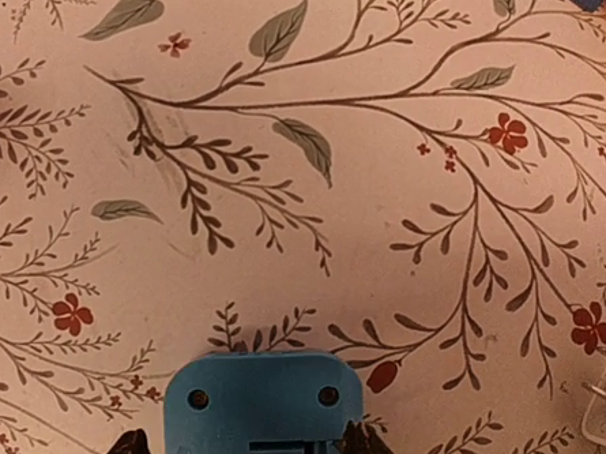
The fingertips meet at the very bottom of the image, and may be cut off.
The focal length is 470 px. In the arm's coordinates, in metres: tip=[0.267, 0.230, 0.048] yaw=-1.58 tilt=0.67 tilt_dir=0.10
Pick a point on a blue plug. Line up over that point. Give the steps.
Blue plug: pixel (258, 420)
Spot straight below the gripper: (252, 429)
Offset right in the image ≈ 0.001 m
Offset up in the image ≈ 0.002 m
Image right, in the arm's axes = (cos(yaw), sin(yaw)) = (cos(-1.58), sin(-1.58)) = (-0.009, -1.000)
Image up, in the arm's axes = (-sin(yaw), cos(yaw)) = (1.000, -0.009)
Move = offset right * image right + offset up * image up = 0.001 * (-0.009, -1.000) + 0.002 * (1.000, -0.009) = (0.002, -0.001) m
Target = tip + move = (0.267, 0.230) + (0.002, -0.001) = (0.269, 0.229) m
Distance to move = sqrt(0.002^2 + (-0.001)^2) = 0.002 m
Lined up already (within 0.02 m)? 0.002 < 0.02, so yes
